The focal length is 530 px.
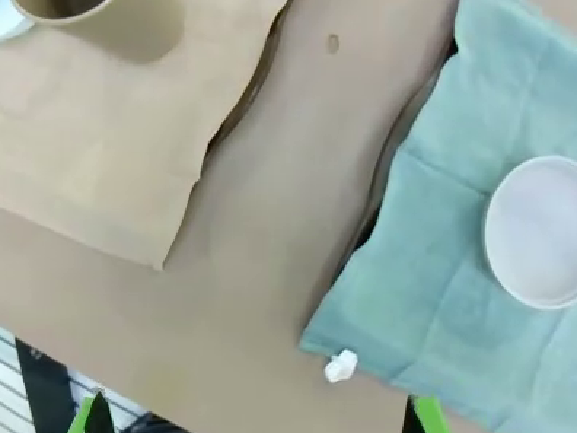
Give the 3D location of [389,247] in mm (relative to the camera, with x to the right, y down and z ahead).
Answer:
(79, 23, 409)

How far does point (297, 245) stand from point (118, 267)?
0.155 m

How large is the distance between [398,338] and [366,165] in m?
0.141

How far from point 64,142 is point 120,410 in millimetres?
346

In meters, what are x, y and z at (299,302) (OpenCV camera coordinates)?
(0.009, 0.071, 0.433)

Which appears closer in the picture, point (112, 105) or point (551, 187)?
point (551, 187)

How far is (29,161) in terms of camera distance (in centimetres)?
41.9

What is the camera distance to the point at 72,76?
0.425 m

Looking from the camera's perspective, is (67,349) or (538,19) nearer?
(538,19)

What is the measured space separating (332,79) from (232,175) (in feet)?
0.375

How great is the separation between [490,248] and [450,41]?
0.178 meters

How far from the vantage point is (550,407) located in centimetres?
40.8

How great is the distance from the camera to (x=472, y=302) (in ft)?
1.371

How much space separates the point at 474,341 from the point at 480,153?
15.5 centimetres

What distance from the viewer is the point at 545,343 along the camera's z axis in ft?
1.374

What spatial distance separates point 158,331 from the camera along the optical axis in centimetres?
43.8

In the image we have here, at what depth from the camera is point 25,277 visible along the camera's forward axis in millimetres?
440

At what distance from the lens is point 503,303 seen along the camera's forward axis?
41.8 centimetres

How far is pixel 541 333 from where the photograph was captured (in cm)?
41.9

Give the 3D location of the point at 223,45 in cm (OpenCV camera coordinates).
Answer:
(-5.1, -14.1, 41.9)
